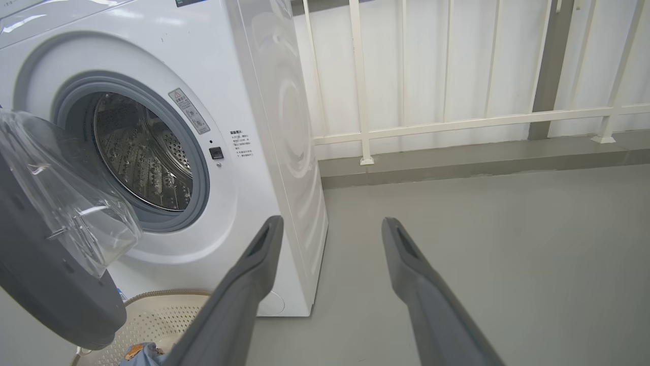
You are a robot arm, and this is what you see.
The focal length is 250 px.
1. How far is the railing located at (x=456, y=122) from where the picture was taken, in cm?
108.5cm.
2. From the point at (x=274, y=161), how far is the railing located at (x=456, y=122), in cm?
94.7cm.
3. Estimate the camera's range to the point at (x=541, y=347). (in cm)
45.8cm.
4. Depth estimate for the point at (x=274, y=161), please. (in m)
0.448m.
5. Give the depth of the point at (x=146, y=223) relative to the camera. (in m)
0.535m.
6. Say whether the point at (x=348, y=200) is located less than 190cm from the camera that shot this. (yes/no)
Yes.
